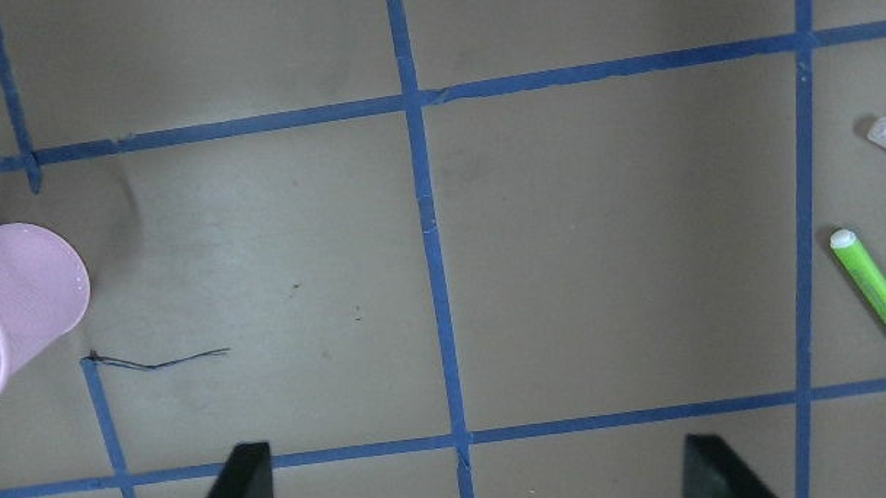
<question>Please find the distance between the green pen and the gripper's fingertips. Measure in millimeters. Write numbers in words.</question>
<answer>three hundred sixty-nine millimetres</answer>
